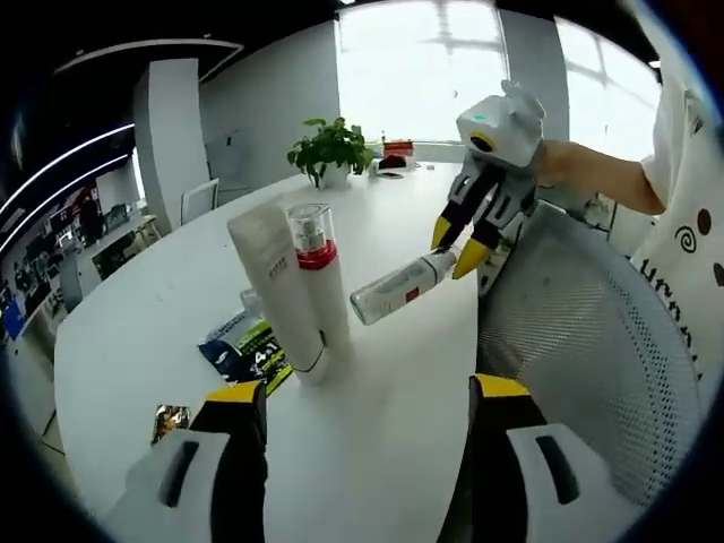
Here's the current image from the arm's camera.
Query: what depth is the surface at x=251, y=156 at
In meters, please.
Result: Approximately 2.63m.
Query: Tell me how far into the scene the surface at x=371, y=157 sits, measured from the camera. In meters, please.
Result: Approximately 1.07m.
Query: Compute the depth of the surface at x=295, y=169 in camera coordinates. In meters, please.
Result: Approximately 2.61m.
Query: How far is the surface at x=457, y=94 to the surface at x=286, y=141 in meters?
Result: Approximately 1.99m.
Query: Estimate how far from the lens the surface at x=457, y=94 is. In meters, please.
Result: Approximately 1.74m.
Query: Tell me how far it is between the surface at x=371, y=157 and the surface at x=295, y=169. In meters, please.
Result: Approximately 1.90m.
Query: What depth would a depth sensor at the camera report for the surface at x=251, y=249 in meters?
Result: Approximately 0.14m.
